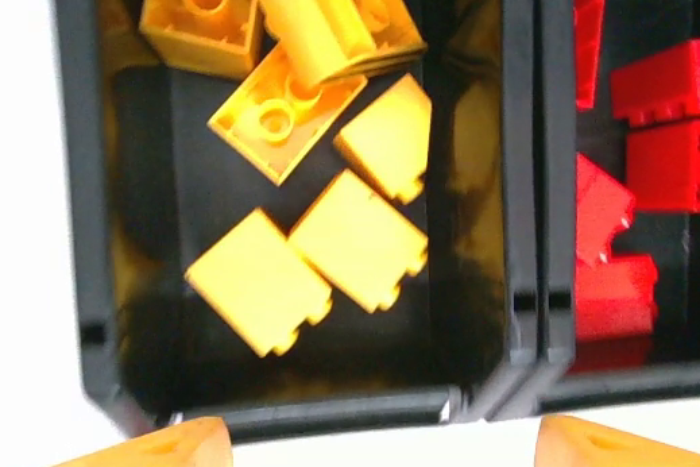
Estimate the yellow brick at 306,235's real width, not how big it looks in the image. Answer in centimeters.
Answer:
3.9
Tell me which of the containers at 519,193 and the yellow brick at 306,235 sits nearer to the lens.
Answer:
containers
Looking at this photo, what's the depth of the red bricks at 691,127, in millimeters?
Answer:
190
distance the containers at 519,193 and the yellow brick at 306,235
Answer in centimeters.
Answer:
7.2
